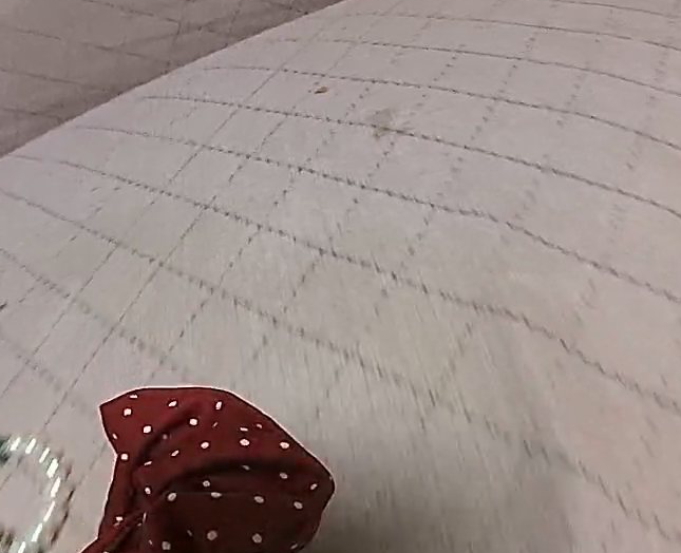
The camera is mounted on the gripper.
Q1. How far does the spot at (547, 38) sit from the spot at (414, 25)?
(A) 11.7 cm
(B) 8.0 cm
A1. B

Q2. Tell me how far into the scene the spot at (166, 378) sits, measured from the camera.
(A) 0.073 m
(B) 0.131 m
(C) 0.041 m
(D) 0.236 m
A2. D

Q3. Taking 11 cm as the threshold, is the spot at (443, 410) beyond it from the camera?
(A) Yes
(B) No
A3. A

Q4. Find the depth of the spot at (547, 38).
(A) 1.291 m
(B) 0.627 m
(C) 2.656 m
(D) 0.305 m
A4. D

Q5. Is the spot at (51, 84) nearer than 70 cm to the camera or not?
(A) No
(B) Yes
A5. B

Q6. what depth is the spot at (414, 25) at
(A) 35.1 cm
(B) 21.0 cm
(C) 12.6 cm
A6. A

